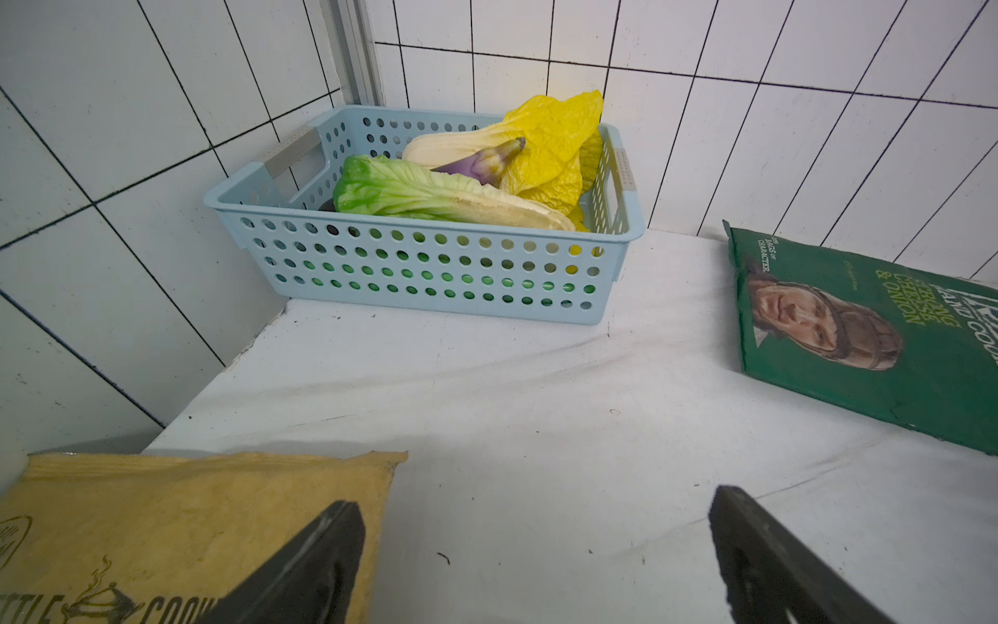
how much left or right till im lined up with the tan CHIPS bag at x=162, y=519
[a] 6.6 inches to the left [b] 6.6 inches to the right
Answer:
a
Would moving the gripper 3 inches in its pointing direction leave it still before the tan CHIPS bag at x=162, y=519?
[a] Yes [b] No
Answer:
b
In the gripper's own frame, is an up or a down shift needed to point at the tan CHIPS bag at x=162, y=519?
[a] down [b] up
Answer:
a
